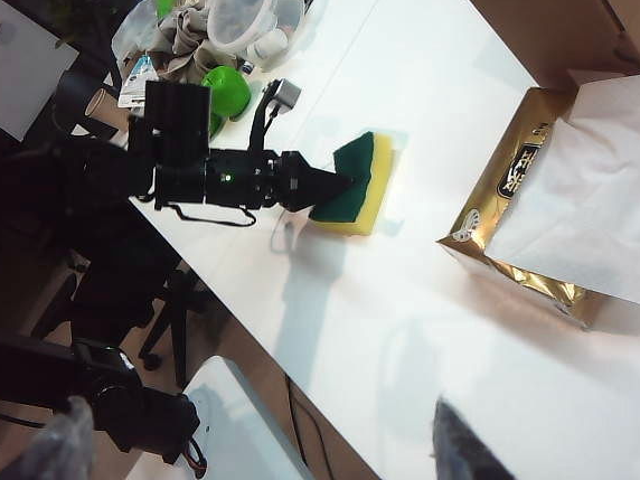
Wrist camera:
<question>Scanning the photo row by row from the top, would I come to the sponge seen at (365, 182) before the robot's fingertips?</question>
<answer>Yes.</answer>
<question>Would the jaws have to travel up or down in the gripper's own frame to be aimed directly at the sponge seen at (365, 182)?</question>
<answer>Down.</answer>
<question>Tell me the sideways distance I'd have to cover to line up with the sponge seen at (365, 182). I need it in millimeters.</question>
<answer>Right 53 mm.</answer>
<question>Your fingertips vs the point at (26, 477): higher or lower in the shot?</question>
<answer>Higher.</answer>
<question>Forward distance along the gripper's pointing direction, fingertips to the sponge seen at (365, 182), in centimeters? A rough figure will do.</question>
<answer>Roughly 39 cm.</answer>
